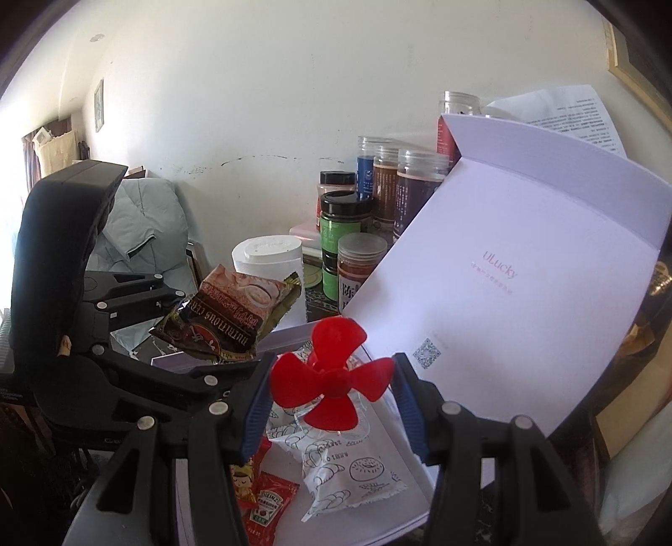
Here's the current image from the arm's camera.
(1) How far into the scene is the surface at 410,102, counting from the camera in cm? A rough figure will do.
Solution: 31 centimeters.
(2) Work out how far the surface at 352,504 is from the camera's viewpoint. Answer in cm. A rough figure will do.
Solution: 15 centimeters.
(3) Out of the surface at 294,203 and the surface at 377,131, which one is the farther away?
Solution: The surface at 294,203.
(4) What's the distance to the surface at 287,179 from the camera position in cm? A rough figure will do.
Solution: 50 centimeters.
(5) Checking: how far is the surface at 484,284 from my camera right now in cm? A rough figure will do.
Solution: 17 centimeters.
